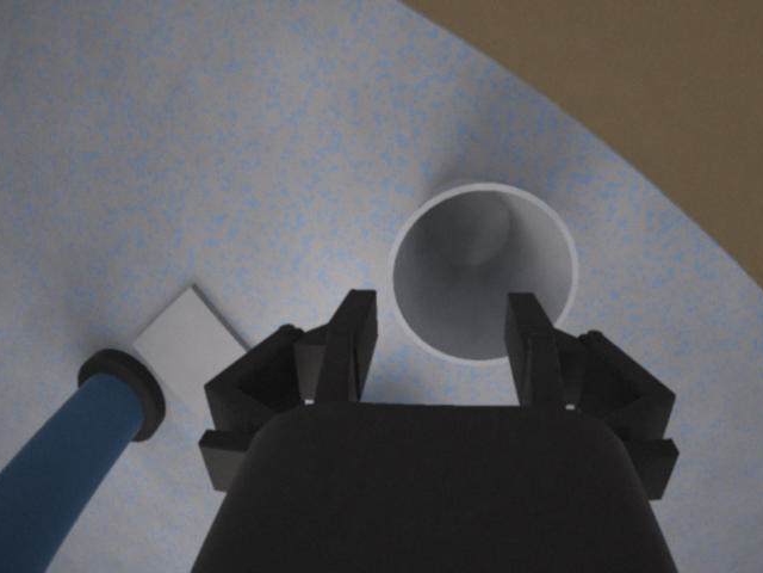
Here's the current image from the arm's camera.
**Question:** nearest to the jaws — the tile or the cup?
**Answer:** The cup

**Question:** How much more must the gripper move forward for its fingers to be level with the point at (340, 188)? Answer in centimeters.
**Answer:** 15.8 cm

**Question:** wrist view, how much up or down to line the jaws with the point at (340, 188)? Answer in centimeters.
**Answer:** Up: 1.7 cm

